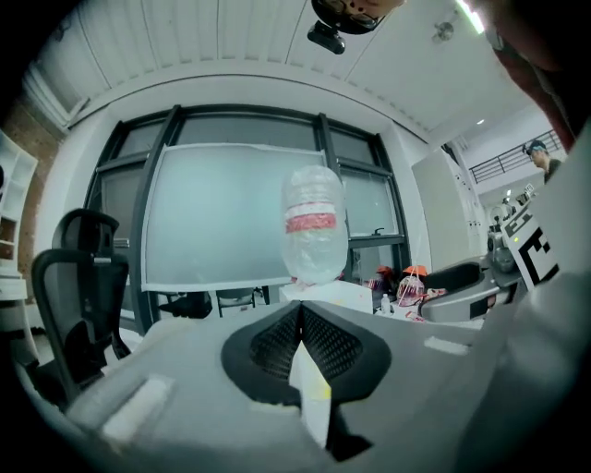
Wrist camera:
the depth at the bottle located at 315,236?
roughly 47.0 centimetres
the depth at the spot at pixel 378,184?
roughly 153.6 centimetres
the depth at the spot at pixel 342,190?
roughly 55.1 centimetres
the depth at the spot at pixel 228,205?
roughly 103.2 centimetres
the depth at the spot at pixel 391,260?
roughly 158.2 centimetres
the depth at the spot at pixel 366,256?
roughly 173.0 centimetres
